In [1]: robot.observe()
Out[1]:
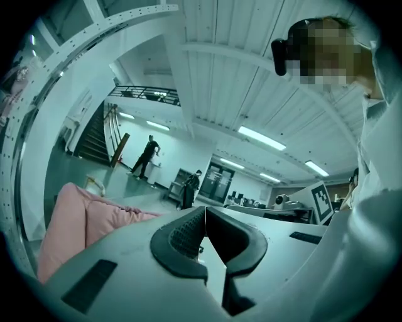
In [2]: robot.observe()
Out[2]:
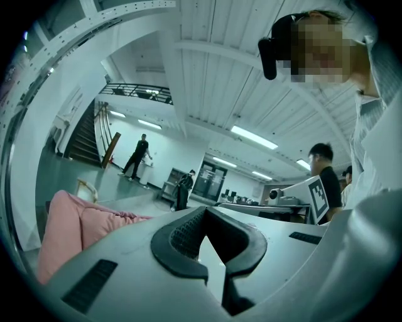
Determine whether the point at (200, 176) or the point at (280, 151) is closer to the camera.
The point at (280, 151).

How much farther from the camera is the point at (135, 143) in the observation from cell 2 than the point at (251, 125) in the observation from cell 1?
1.32 m.

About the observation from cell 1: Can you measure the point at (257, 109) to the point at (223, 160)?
3.08 m.

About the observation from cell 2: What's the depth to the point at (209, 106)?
2.24 m.

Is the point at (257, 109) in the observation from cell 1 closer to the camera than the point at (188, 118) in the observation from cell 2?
Yes.

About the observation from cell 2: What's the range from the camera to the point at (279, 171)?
4.07 m.

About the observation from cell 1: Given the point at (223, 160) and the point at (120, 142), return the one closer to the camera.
The point at (120, 142).

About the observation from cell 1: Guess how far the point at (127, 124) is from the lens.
4.03 m.

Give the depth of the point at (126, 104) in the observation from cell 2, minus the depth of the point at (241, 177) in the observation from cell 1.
-1.83 m.

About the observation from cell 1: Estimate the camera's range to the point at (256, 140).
2.64 m.

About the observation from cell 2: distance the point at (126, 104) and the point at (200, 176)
4.70 m.

